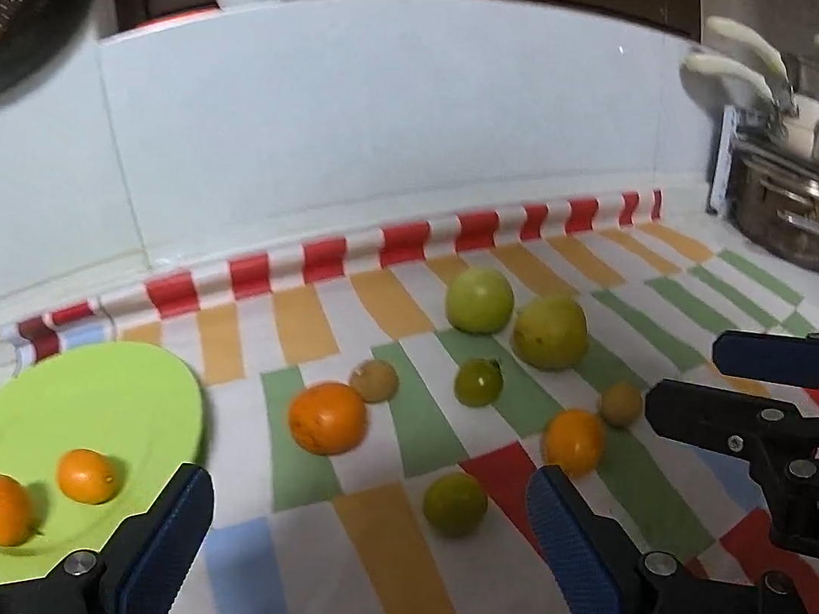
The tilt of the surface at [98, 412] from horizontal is 4 deg.
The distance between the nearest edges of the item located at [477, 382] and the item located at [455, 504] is 6.5 centimeters.
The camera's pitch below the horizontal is 32 deg.
